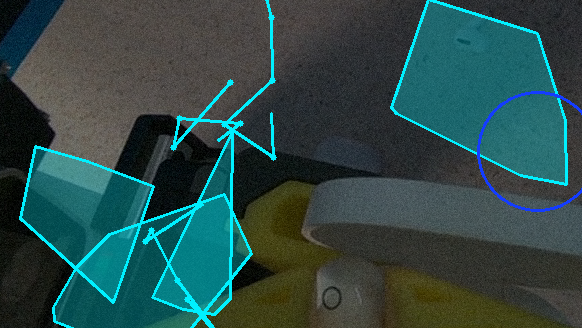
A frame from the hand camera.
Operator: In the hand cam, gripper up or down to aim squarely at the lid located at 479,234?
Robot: up
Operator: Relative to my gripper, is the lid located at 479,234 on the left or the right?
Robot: right
